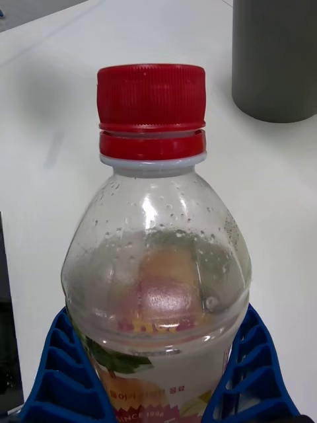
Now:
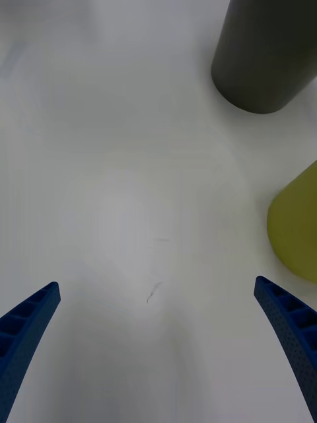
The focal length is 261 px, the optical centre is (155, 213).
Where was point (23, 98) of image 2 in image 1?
[68, 183]
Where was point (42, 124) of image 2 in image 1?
[90, 201]
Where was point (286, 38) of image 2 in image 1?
[305, 39]
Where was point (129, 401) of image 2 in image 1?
out of view
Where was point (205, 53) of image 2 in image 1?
[221, 89]
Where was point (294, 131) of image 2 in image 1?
out of view
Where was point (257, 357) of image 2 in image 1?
out of view
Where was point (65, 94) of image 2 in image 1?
[103, 168]
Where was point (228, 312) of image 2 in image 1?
out of view
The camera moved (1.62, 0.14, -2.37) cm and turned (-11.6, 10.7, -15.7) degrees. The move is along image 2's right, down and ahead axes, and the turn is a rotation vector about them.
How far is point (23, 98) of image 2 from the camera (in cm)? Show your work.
Match in image 1: (68, 183)
Lens distortion: small
Corrected for the turn = (68, 183) rotated by (11.6, -10.7, 15.7) degrees = (24, 89)
Disparity in y = 89 - 98 = -9 px, too small to triangulate
Estimated depth ≈ 37.1 cm
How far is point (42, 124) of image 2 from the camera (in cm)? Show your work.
Match in image 1: (90, 201)
Lens distortion: small
Corrected for the turn = (90, 201) rotated by (11.6, -10.7, 15.7) degrees = (46, 118)
Disparity in y = 118 - 124 = -6 px, too small to triangulate
Estimated depth ≈ 36.4 cm
